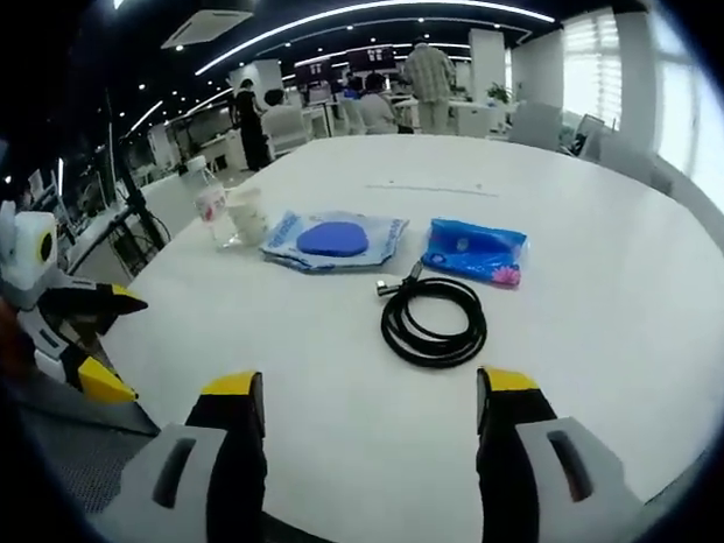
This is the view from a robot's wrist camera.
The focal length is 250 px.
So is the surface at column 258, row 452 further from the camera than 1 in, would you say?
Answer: Yes.
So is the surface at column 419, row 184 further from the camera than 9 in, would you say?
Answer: Yes.
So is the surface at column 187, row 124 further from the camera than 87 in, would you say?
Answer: Yes.
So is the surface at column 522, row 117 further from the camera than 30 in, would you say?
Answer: Yes.
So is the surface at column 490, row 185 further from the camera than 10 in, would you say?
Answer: Yes.
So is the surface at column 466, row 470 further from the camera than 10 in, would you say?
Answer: No.
